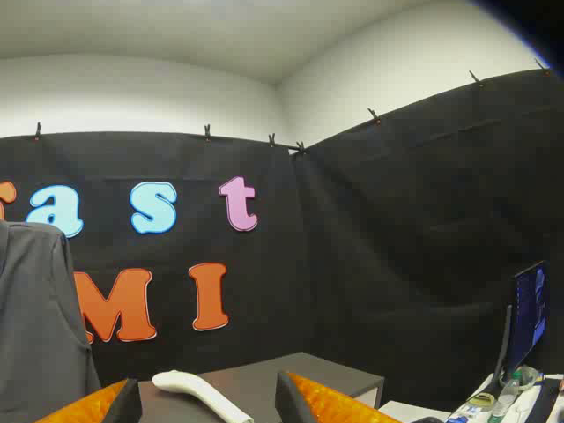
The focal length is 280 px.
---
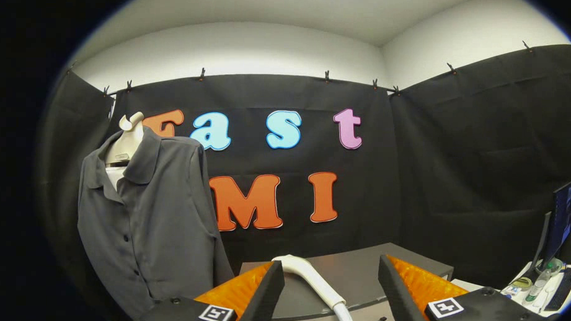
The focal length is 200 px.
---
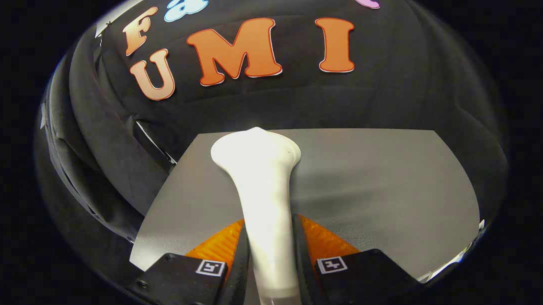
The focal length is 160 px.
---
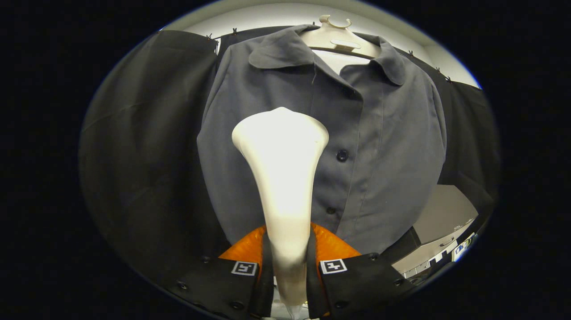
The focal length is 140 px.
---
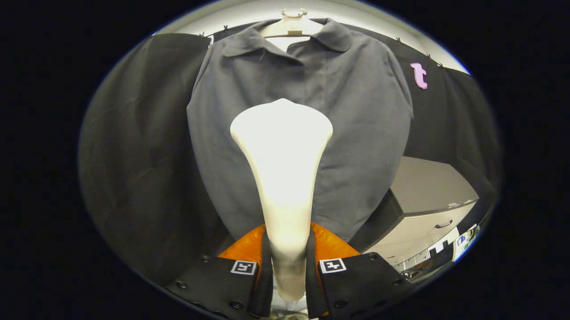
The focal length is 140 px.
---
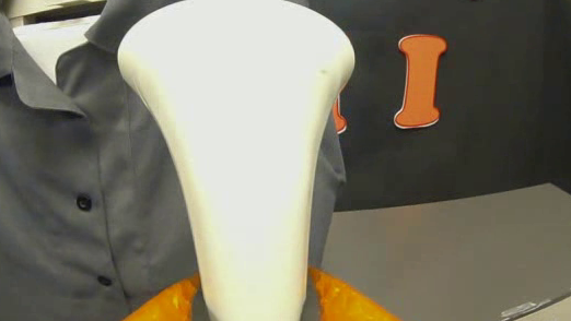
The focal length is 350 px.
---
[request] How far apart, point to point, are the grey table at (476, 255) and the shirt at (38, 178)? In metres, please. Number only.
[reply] 0.57
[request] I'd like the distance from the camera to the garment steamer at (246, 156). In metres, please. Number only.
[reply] 0.11
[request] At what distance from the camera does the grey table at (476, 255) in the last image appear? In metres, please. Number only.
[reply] 0.46
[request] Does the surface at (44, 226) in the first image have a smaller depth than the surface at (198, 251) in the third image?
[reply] no
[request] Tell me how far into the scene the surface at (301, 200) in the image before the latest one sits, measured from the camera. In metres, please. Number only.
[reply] 0.11
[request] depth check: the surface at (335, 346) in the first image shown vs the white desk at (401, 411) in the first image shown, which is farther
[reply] surface at (335, 346) in the first image shown
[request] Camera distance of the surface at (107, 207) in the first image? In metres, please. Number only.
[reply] 1.00
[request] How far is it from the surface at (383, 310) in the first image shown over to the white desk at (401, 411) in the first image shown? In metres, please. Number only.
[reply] 0.55
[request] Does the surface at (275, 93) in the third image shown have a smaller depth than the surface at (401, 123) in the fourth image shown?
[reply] no
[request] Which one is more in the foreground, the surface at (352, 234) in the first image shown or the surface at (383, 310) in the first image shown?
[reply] surface at (383, 310) in the first image shown
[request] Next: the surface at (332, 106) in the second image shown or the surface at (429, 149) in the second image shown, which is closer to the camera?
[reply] surface at (429, 149) in the second image shown
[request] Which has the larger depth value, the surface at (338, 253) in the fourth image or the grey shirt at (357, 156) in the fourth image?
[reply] grey shirt at (357, 156) in the fourth image
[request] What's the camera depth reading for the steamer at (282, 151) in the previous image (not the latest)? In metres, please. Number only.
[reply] 0.12
